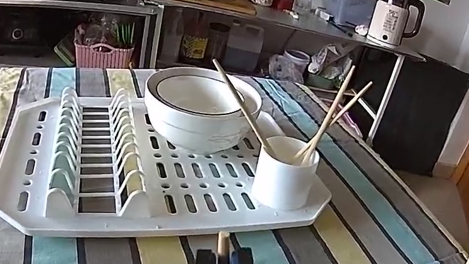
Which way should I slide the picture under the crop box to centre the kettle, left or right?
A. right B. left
B
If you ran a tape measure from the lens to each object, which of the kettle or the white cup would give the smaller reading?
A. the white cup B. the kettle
A
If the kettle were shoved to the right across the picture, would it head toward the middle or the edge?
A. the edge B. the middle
A
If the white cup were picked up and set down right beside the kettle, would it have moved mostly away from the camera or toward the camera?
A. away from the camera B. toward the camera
A
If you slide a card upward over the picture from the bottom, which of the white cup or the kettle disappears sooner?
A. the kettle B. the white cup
B
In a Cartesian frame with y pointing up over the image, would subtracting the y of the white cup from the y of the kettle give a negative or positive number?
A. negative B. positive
B
